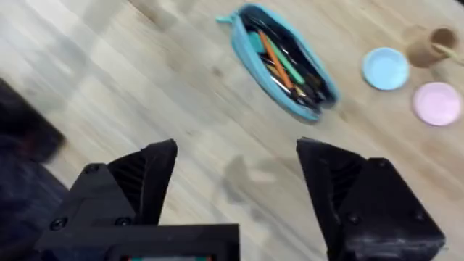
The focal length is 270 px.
Does the round light-blue dish @ <386, 69> fit in 20 cm of space side to side? Write 1 for yes and 0 for no.
=> 1
I need the actual distance from the brown cup @ <429, 44> to the pink dish @ <437, 103>, not the on-screen one. Answer in centimeters.
=> 11.2 cm
What is the depth value of the round light-blue dish @ <386, 69>, in centimeters?
=> 49.1 cm
From this vantage point, how far off is the pink dish @ <437, 103>, in centimeters?
=> 48.2 cm
